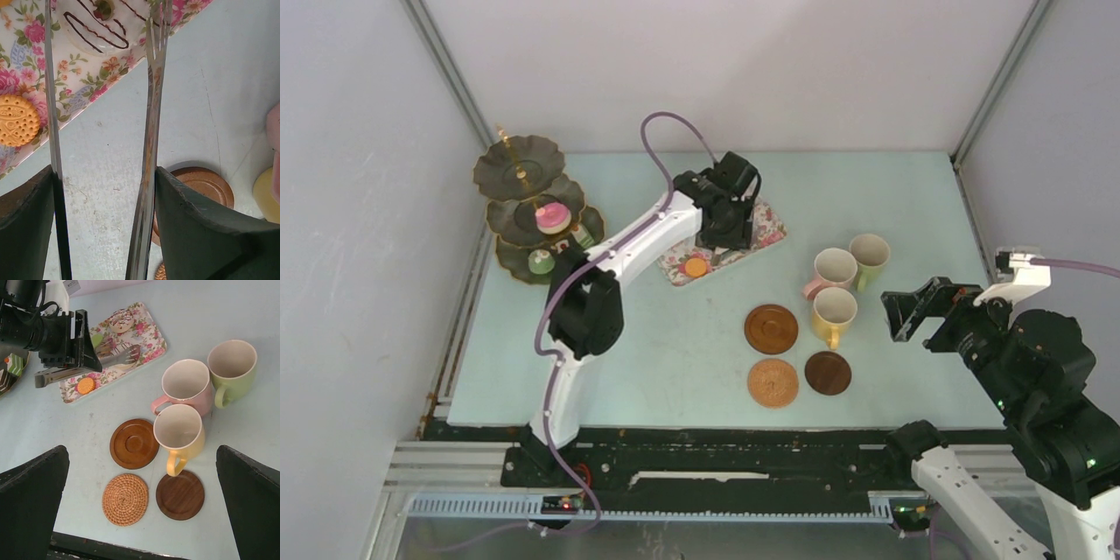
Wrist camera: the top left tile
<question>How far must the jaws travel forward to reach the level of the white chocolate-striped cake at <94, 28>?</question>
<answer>Approx. 9.9 centimetres.</answer>
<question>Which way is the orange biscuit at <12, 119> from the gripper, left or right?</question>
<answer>Left.</answer>
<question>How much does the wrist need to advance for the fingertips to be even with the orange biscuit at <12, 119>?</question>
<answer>Approx. 7.2 centimetres.</answer>
